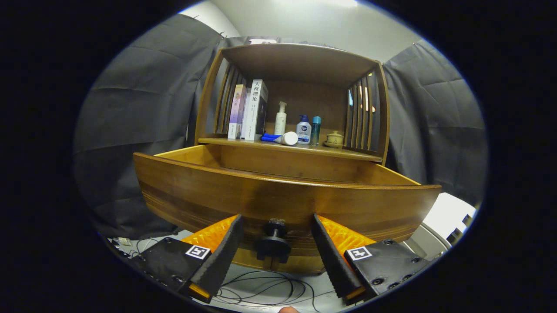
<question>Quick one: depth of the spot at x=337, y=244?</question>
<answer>Approximately 3.4 in.</answer>
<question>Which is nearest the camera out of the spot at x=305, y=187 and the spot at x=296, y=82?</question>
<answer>The spot at x=305, y=187 is closer to the camera.</answer>
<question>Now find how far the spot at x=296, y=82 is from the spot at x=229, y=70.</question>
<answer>Somewhere around 14.1 in.</answer>
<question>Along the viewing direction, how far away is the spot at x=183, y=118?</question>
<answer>I'd say 29.2 in.</answer>
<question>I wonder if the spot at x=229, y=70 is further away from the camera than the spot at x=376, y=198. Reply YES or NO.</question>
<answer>YES</answer>
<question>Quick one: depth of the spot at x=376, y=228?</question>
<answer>I'd estimate 5.7 in.</answer>
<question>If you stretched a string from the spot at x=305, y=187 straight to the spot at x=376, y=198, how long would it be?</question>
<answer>Around 3.5 in.</answer>
